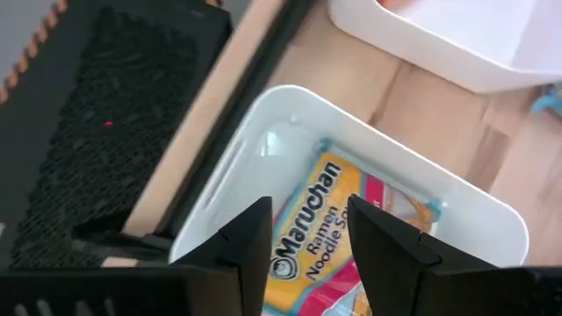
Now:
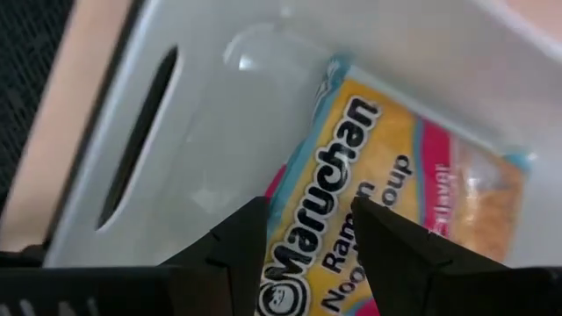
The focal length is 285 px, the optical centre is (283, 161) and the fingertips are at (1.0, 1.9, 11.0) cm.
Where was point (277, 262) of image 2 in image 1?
[282, 246]
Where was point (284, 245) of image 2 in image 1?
[286, 237]
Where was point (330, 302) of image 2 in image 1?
[310, 274]
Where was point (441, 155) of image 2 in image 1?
[377, 195]
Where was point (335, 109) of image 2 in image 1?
[318, 166]
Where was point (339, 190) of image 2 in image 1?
[318, 209]
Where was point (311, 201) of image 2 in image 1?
[303, 214]
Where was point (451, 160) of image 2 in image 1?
[384, 198]
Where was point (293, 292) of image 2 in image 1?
[290, 266]
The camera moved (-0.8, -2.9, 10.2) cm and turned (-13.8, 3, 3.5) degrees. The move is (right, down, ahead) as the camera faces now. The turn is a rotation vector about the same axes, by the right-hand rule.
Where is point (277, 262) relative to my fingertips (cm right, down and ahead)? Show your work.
Match in image 1: (282, 246)
Lens distortion: small
Corrected for the turn = (282, 246) rotated by (13.8, -3, -3.5) degrees = (270, 175)
Shift in y = 175 - 262 = -87 px
Pixels from centre = 175 - 161 = 14 px
Depth = (focal length * move down - pixels from centre * move ahead) / shift = (285 * (-2.9) - 14 * 10.2) / (-87) = (-826.5 - 142.8) / (-87) = -969.3 / (-87) = 11.1 cm
Right of the camera = (x - centre x) * depth / focal length = (277 - 283) * 11.1 / 285 = -0.2 cm
Down from the camera = (y - centre y) * depth / focal length = (262 - 161) * 11.1 / 285 = 3.9 cm
Offset = (right, down, depth) - fingertips = (-0.2, 3.9, 11.1) - (1.0, 1.9, 11.0) = (-1.2, 2.0, 0.1) cm
If I closed now, would that point be between the fingertips? no
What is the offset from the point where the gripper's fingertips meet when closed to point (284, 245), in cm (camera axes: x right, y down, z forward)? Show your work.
Match in image 1: (286, 237)
Lens distortion: small
Corrected for the turn = (286, 237) rotated by (13.8, -3, -3.5) degrees = (274, 167)
Shift in y = 167 - 245 = -78 px
Pixels from centre = 167 - 161 = 6 px
Depth = (focal length * move down - pixels from centre * move ahead) / shift = (285 * (-2.9) - 6 * 10.2) / (-78) = (-826.5 - 61.2) / (-78) = -887.7 / (-78) = 11.4 cm
Right of the camera = (x - centre x) * depth / focal length = (284 - 283) * 11.4 / 285 = 0.0 cm
Down from the camera = (y - centre y) * depth / focal length = (245 - 161) * 11.4 / 285 = 3.4 cm
Offset = (right, down, depth) - fingertips = (0.0, 3.4, 11.4) - (1.0, 1.9, 11.0) = (-1.0, 1.5, 0.4) cm
If I closed now, would that point be between the fingertips? maybe
